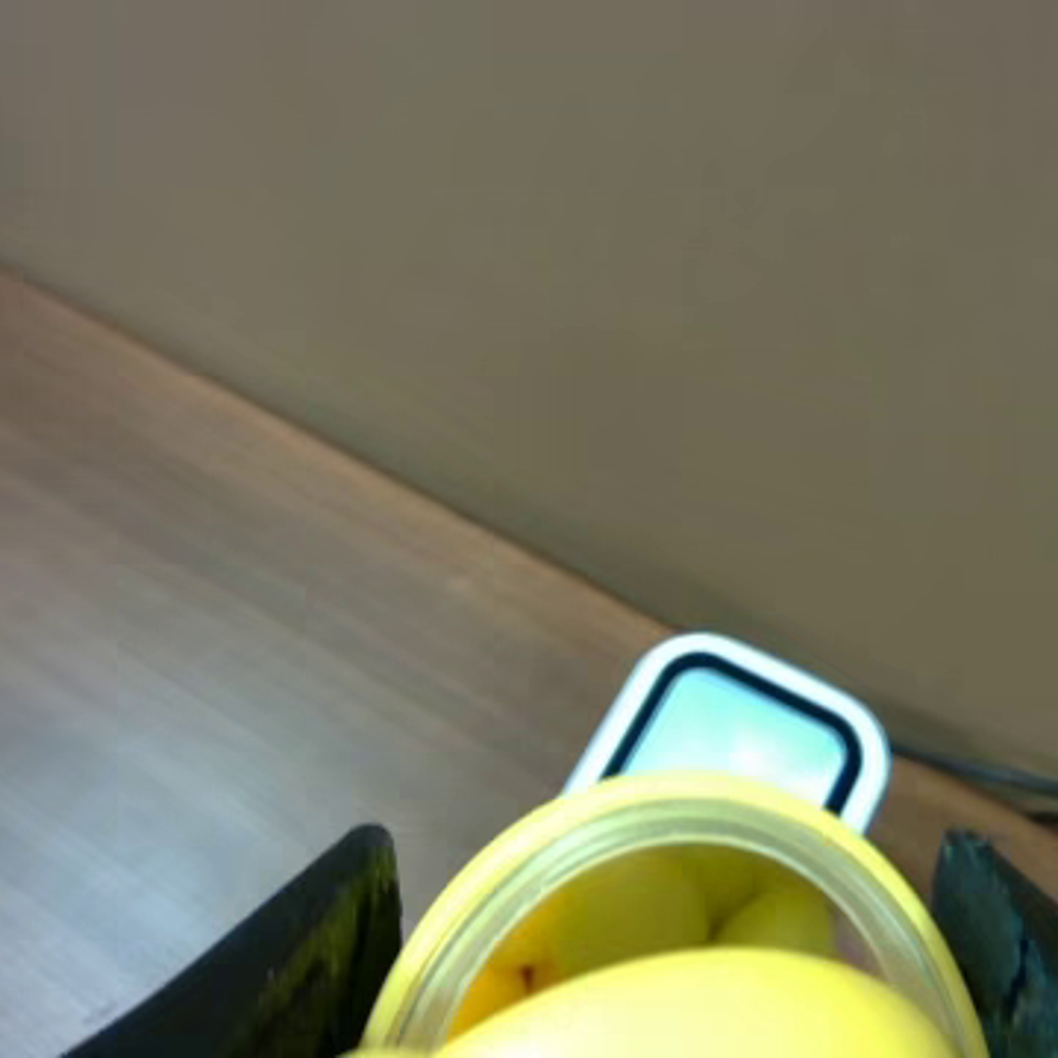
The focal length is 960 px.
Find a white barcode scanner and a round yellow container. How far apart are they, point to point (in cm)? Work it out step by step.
White barcode scanner: at (718, 709), depth: about 31.3 cm
Round yellow container: at (639, 812), depth: about 7.8 cm
Offset across the image: about 4.1 cm
Depth offset = 31.3 - 7.8 = 23.5 cm
Distance = sqrt(offset across the image^2 + depth offset^2) = sqrt(4.1^2 + 23.5^2) = 23.9 cm
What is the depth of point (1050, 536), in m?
0.325
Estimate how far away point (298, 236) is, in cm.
44.4
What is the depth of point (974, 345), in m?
0.297
